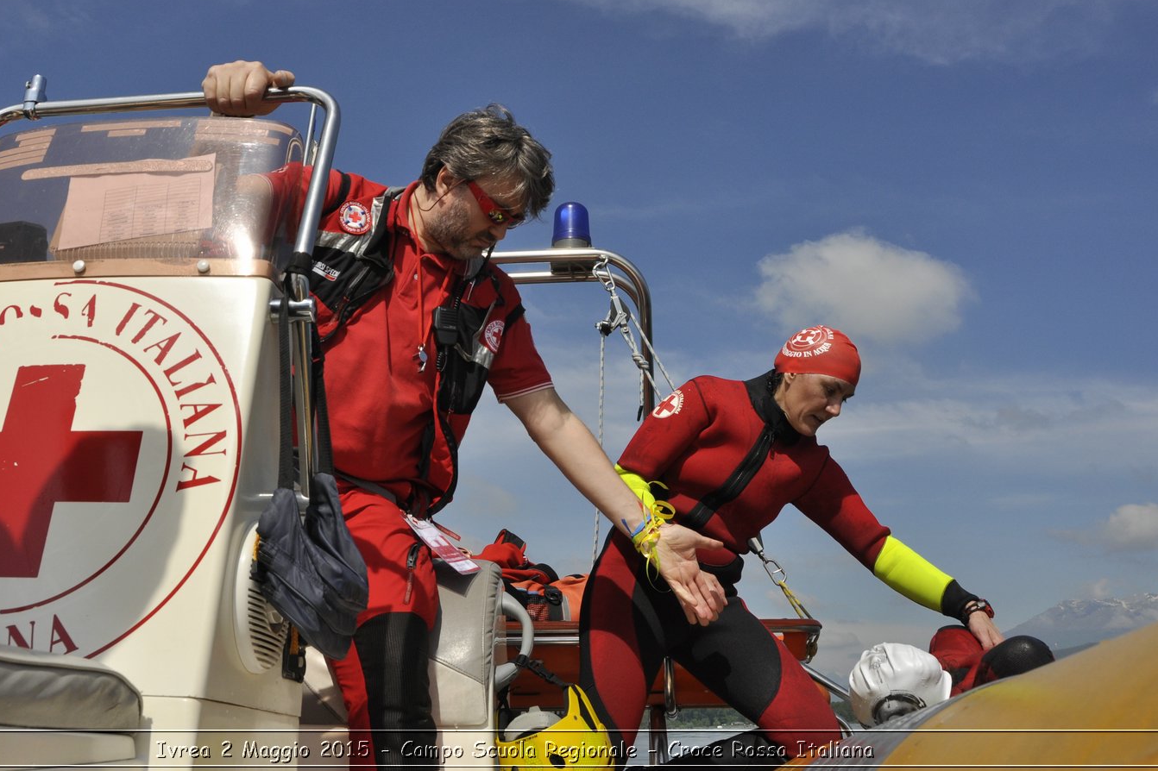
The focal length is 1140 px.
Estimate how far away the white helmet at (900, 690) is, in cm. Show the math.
Edges: (848, 685), (952, 685)
Actual span ~ 20.5 cm
Span in pixels = 952 - 848 = 104 px
Distance = focal length * actual span / span in pixels = 1140 * 20.5 / 104 = 224.7 cm
